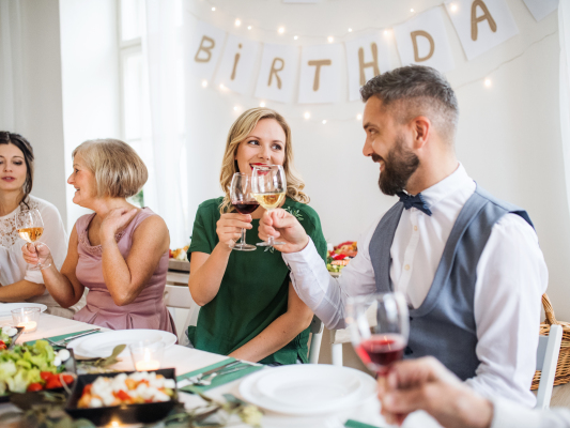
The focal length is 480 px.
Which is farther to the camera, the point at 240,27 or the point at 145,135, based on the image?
the point at 145,135

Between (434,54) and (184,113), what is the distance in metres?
2.21

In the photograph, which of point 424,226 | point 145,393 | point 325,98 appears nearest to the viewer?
point 145,393

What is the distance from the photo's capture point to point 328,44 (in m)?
3.45

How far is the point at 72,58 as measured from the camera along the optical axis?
442cm

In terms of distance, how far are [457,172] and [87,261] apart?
59.7 inches

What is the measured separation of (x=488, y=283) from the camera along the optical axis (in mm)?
1095

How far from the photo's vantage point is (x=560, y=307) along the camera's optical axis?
2506 mm

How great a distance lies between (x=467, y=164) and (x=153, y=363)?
238 cm

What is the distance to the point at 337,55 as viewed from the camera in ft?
11.2

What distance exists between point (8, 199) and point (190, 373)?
2.22 metres

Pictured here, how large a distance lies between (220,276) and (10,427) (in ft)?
2.97

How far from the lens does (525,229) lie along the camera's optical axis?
1.11 meters

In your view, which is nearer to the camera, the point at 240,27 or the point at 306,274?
the point at 306,274

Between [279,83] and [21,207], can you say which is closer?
[21,207]

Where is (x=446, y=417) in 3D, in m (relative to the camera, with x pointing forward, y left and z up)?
(0.63, -0.21, -0.27)

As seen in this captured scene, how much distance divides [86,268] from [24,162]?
114cm

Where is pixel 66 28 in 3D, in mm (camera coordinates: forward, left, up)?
(4379, 1994, 1696)

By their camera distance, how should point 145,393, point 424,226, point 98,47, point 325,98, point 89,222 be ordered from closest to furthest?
point 145,393, point 424,226, point 89,222, point 325,98, point 98,47

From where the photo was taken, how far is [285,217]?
1.38 m

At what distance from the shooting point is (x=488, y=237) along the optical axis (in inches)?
43.5

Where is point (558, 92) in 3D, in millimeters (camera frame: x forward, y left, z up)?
(2486, -1429, 634)

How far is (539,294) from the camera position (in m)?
1.09
